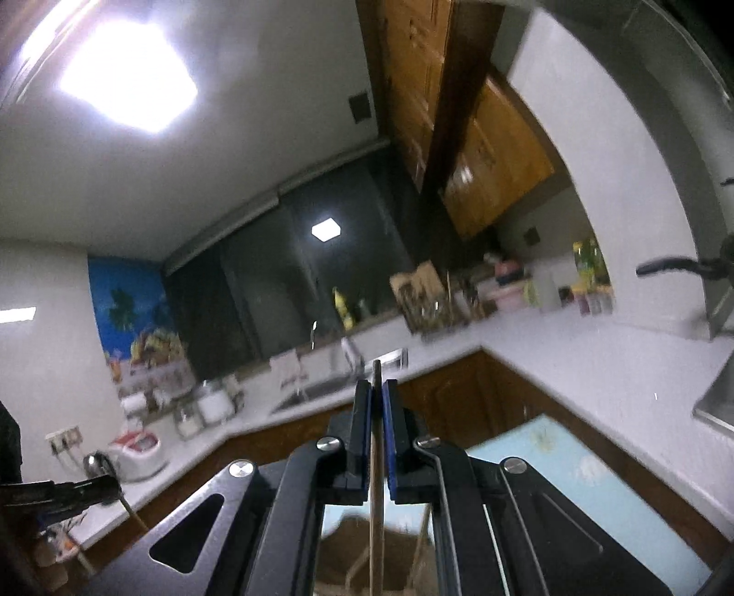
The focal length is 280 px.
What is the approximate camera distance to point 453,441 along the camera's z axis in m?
1.241

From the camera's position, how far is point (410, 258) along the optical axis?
6.235 ft

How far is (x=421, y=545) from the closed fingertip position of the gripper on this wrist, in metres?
0.203

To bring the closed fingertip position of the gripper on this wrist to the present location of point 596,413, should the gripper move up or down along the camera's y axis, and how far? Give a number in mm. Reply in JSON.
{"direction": "down", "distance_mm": 135}

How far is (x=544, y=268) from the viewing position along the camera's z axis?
1.334 meters

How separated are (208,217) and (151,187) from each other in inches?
26.77

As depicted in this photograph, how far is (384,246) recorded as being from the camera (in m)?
1.938

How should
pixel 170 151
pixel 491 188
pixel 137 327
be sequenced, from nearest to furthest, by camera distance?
pixel 491 188 < pixel 170 151 < pixel 137 327

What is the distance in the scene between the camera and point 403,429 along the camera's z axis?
8.9 centimetres

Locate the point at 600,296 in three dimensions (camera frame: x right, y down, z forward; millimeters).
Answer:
(724, -58, 682)

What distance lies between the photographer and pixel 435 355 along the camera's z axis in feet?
4.275

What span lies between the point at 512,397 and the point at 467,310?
788mm

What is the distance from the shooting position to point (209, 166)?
1394mm

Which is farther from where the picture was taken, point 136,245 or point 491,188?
point 136,245

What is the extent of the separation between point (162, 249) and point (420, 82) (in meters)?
2.361

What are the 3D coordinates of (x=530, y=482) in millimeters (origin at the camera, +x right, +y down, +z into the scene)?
(45, 48, 61)

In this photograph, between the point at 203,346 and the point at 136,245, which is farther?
the point at 203,346

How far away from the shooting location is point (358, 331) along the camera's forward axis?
180.8 cm

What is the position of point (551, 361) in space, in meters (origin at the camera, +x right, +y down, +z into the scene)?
(0.480, 0.126, 0.646)

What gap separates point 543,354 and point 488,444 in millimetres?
350

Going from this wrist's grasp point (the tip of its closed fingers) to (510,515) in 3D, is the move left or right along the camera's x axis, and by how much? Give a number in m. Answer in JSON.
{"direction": "right", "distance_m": 0.036}

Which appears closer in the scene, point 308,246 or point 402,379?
point 402,379

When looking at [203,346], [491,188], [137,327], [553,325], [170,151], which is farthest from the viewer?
[203,346]

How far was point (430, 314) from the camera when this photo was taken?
1.566 m

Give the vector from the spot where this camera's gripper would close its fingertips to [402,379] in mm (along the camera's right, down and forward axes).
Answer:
(131, 253, 1104)

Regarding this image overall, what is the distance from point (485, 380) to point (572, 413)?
77.7 centimetres

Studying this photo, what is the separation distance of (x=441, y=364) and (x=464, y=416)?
29.1cm
